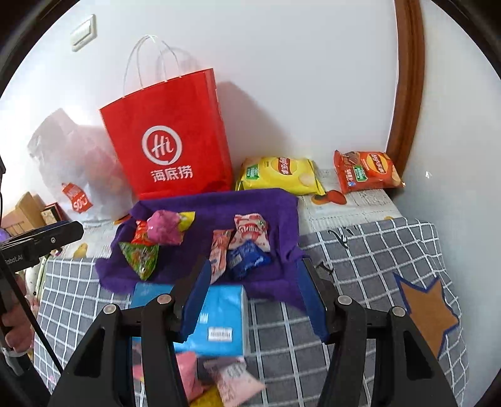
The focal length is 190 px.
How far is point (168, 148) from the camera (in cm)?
32.5
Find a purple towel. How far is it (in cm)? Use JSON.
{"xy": [272, 281], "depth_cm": 24.1}
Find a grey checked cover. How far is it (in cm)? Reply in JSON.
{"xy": [287, 358], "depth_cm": 19.3}
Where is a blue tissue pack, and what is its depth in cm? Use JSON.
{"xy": [221, 329], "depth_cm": 18.0}
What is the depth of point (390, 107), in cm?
36.9
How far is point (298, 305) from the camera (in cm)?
24.2
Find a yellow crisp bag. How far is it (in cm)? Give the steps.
Position in the image: (293, 175)
Edges: (242, 172), (316, 178)
Apparent size = sqrt((316 - 242)^2 + (178 - 172)^2) = 74 px
Physical size: about 16.4 cm
Distance from the camera = focal length * physical size / apparent size = 190 * 16.4 / 74 = 42.1 cm
